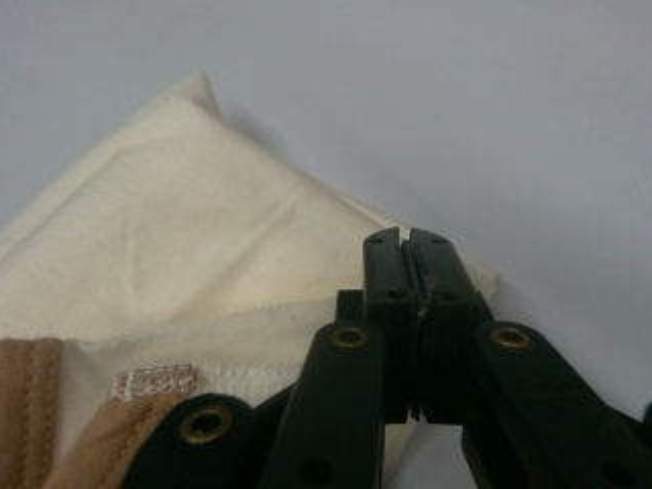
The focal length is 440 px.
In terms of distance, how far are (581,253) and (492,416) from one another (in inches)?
3.23

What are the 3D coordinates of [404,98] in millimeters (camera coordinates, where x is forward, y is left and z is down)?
(168, -30, -56)

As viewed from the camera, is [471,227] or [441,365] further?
[471,227]

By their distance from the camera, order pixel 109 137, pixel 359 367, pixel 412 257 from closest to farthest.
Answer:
pixel 359 367 < pixel 412 257 < pixel 109 137

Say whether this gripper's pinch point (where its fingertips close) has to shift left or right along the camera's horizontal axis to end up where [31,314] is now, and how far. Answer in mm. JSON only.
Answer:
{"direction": "left", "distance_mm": 95}

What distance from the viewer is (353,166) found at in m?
0.155

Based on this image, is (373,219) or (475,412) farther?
(373,219)

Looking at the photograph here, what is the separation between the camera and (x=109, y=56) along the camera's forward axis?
0.217 meters

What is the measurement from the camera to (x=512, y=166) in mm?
144

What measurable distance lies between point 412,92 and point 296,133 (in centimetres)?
4.8

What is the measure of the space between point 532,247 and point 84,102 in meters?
0.192

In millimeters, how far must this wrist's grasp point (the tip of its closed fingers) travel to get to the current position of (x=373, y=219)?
28

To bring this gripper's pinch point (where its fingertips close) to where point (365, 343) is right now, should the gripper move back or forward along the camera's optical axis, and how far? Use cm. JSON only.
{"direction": "back", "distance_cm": 4.0}

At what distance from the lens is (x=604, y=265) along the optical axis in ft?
0.394

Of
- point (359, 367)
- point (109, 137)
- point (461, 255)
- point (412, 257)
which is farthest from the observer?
point (109, 137)

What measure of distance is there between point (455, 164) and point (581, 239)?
47 mm

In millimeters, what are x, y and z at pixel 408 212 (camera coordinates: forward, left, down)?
(140, -27, -10)

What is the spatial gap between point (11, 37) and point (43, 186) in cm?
12.1

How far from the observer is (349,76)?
0.181 meters

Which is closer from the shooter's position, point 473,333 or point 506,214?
point 473,333

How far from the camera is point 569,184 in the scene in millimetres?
136

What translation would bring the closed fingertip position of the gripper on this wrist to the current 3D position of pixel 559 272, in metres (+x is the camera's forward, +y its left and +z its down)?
(0.010, -0.049, 0.001)

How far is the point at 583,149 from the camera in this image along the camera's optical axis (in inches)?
5.61

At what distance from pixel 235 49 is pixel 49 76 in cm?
8.9

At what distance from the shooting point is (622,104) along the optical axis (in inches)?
5.92

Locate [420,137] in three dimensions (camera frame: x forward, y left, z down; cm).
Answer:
(15.6, -3.4, -3.8)

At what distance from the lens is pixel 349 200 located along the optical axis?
0.482ft
